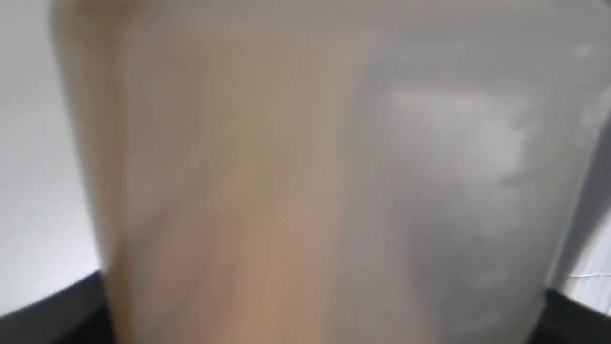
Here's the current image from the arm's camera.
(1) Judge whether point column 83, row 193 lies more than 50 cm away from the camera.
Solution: no
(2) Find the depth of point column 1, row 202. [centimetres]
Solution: around 25.3 cm
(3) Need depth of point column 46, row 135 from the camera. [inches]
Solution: around 10.5 in
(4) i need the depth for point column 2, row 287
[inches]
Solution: around 10.6 in
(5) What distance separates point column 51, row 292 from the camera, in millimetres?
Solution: around 305 mm
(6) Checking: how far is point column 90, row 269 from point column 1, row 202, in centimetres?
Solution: around 9.9 cm
